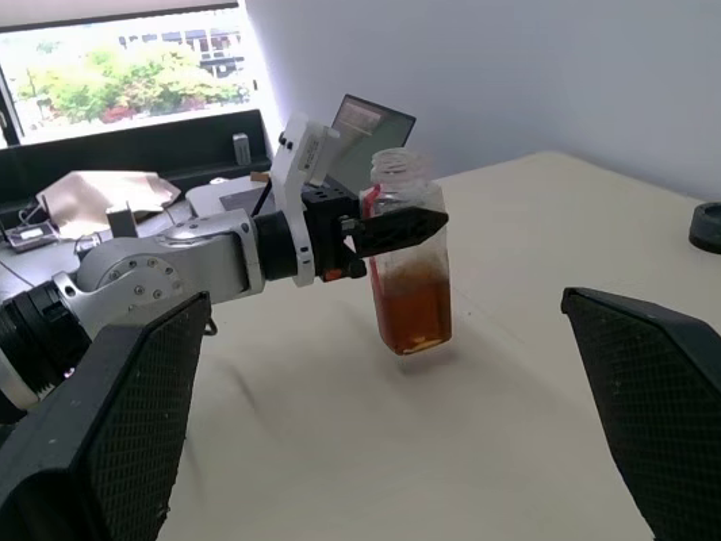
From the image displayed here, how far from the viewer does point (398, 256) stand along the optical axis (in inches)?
15.58

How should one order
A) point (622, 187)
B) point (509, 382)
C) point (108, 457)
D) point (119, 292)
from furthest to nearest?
point (622, 187) > point (509, 382) > point (119, 292) > point (108, 457)

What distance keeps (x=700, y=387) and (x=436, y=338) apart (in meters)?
0.380

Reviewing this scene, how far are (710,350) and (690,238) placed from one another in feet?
2.086

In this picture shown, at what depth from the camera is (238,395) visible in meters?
0.435

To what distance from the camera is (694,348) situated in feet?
0.239

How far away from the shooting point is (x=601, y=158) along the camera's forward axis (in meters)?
0.846

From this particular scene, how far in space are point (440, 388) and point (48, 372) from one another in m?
0.279

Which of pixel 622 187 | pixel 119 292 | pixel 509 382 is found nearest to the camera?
pixel 119 292

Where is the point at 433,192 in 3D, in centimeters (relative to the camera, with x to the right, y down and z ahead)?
(5.2, -5.5, 38.2)

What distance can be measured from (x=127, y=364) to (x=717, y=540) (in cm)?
7.6

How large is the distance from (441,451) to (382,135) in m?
0.887

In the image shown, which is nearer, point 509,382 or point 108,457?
point 108,457

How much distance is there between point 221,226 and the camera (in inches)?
13.74

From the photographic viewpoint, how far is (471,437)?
1.265 ft

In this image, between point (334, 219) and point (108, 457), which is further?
point (334, 219)

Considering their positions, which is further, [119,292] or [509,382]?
[509,382]

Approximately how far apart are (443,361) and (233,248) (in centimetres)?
21.1

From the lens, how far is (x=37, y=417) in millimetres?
60

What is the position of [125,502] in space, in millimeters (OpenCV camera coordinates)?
(-29, 28, 64)

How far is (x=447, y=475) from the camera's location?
35.8cm

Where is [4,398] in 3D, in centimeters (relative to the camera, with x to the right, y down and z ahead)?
(-19.6, 7.1, 28.4)

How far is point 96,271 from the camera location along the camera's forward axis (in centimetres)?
30.4
